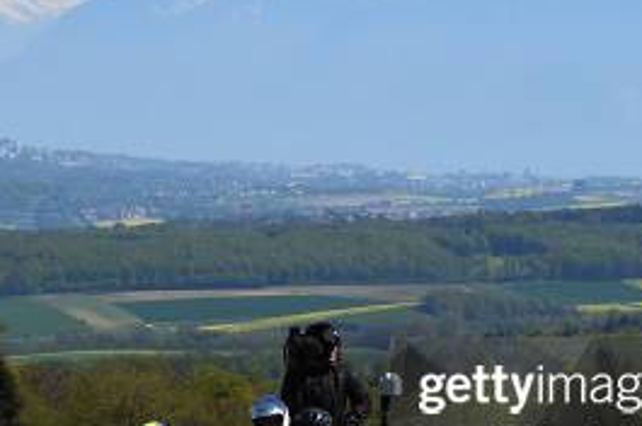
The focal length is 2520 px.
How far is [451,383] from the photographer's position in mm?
76252

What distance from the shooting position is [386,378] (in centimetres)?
2529

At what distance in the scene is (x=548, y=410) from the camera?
2780 inches

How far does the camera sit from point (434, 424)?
70.4 metres

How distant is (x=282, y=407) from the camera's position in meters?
21.0

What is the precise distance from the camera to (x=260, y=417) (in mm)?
21020

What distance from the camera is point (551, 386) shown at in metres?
77.6
